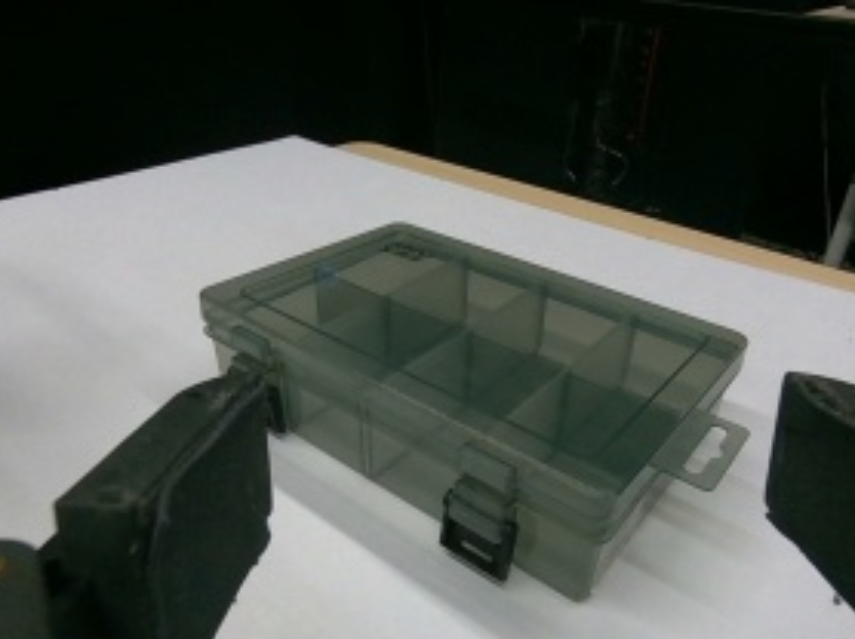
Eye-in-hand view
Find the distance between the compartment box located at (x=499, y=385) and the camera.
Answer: 11.2 inches.
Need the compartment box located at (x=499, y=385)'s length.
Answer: 8.3 inches.
